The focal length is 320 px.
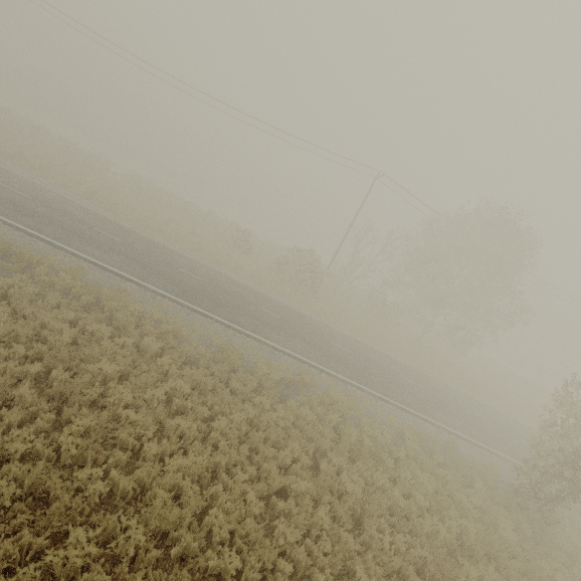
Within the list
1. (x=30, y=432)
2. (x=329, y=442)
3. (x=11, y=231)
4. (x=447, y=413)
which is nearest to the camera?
(x=30, y=432)

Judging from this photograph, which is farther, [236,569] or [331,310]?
[331,310]

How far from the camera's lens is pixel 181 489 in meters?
7.20

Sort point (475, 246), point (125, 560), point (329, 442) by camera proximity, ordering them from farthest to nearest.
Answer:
point (475, 246) → point (329, 442) → point (125, 560)

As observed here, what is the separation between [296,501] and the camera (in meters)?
8.33

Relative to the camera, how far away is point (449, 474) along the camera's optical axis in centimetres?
1195

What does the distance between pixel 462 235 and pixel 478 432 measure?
53.4ft

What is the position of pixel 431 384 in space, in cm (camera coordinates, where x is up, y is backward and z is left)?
(-631, -2135, -952)

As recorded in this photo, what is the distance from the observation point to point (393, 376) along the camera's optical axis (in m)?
19.2

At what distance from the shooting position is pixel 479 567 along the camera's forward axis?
9076mm

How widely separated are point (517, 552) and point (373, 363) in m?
10.3

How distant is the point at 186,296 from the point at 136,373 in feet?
21.0

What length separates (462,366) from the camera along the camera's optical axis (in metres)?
31.6

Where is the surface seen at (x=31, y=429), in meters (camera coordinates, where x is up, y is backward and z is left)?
(-2.72, -6.55, 5.09)

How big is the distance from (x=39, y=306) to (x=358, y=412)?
12.1m

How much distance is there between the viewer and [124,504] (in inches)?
257

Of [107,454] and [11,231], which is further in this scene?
[11,231]

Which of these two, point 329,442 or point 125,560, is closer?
point 125,560

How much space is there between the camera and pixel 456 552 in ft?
30.5

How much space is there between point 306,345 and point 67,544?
12.8 metres

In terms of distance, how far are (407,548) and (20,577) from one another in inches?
339

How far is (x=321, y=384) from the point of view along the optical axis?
47.8 feet
